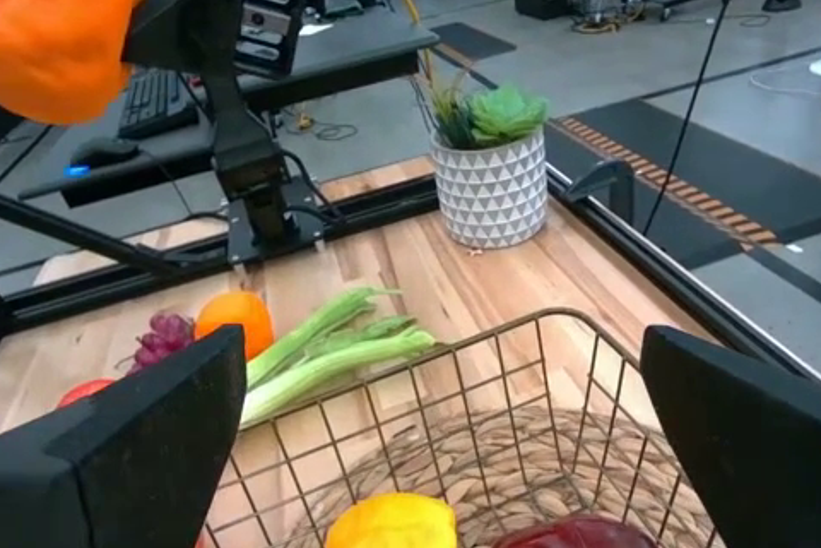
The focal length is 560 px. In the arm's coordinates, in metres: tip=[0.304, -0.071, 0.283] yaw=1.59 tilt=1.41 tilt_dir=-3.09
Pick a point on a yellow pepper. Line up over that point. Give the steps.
Yellow pepper: pixel (399, 523)
Spot straight below the gripper: below the picture
Error right in the picture ≈ -0.048 m
Error up in the picture ≈ 0.103 m
Picture right, in the arm's axes = (cos(yaw), sin(yaw)) = (cos(1.59), sin(1.59)) = (-0.019, 1.000)
Picture up, in the arm's axes = (-sin(yaw), cos(yaw)) = (-1.000, -0.019)
Move = error right * picture right + error up * picture up = -0.048 * (-0.019, 1.000) + 0.103 * (-1.000, -0.019) = (-0.102, -0.050) m
Goal = tip + move = (0.304, -0.071) + (-0.102, -0.050) = (0.202, -0.121) m
Distance to move = sqrt((-0.102)^2 + (-0.050)^2) = 0.114 m
Lined up before moving (within 0.02 m)? 0.114 >= 0.02, so no
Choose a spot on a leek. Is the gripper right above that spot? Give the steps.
Leek: pixel (265, 399)
Spot straight below the gripper: below the picture
Error right in the picture ≈ -0.174 m
Error up in the picture ≈ 0.261 m
Picture right, in the arm's axes = (cos(yaw), sin(yaw)) = (cos(1.59), sin(1.59)) = (-0.019, 1.000)
Picture up, in the arm's axes = (-sin(yaw), cos(yaw)) = (-1.000, -0.019)
Move = error right * picture right + error up * picture up = -0.174 * (-0.019, 1.000) + 0.261 * (-1.000, -0.019) = (-0.258, -0.179) m
Goal = tip + move = (0.304, -0.071) + (-0.258, -0.179) = (0.046, -0.250) m
Distance to move = sqrt((-0.258)^2 + (-0.179)^2) = 0.314 m
Lined up (within 0.02 m)? 0.314 >= 0.02, so no
